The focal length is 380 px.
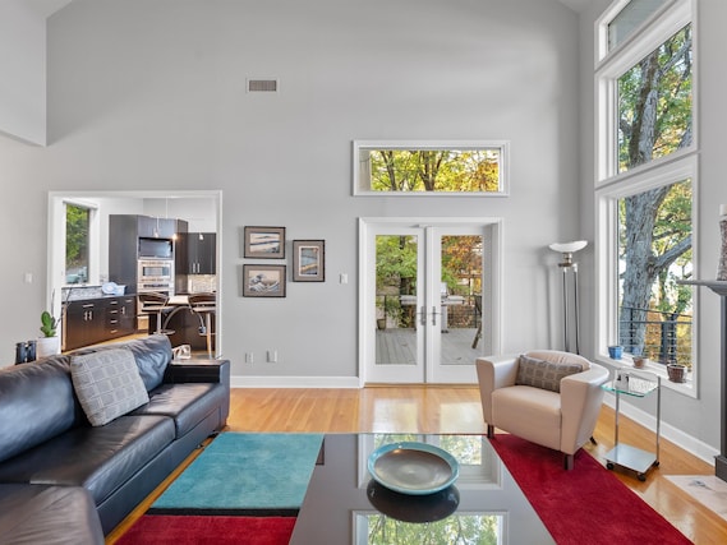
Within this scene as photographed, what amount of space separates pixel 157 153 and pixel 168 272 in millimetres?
4631

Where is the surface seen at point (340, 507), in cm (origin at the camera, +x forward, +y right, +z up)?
(169, -10, -105)

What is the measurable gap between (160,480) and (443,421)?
7.89 ft

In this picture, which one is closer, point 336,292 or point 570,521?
point 570,521

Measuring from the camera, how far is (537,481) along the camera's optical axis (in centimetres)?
251

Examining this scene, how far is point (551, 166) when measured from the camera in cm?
468

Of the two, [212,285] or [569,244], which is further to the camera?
[212,285]

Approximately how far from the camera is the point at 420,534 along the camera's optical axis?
1.52 metres

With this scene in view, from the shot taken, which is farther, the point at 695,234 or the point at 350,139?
the point at 350,139

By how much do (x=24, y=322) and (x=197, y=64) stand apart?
4.01 m

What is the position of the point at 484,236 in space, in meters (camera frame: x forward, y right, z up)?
(4.86, 1.57, 0.46)

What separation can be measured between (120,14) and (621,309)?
706 centimetres

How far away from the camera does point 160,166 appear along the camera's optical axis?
482cm

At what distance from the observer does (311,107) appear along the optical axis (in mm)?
4739

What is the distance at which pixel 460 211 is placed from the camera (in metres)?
4.70

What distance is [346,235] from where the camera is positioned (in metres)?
4.73

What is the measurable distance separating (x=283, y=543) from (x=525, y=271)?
3.94m

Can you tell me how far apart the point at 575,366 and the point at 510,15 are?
4.33 meters

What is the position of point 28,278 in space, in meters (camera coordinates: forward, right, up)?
(4.94, -4.33, -0.08)

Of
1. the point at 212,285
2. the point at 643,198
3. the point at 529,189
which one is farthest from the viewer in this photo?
the point at 212,285

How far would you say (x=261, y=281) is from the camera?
4.75 metres

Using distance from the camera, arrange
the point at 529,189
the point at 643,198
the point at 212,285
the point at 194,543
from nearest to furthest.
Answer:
the point at 194,543 → the point at 643,198 → the point at 529,189 → the point at 212,285

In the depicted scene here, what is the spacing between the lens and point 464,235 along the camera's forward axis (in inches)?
191
